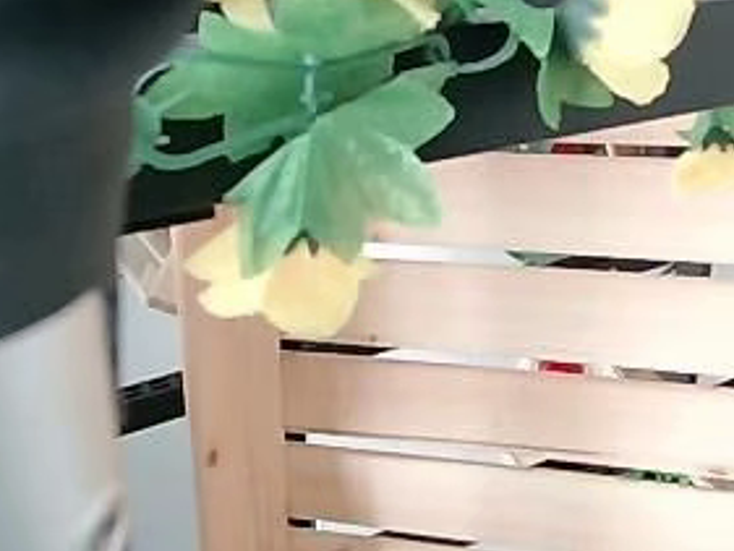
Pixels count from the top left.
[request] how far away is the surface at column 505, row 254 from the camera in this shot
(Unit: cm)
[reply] approx. 57.0 centimetres
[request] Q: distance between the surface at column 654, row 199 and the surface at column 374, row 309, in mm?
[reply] approx. 200 millimetres
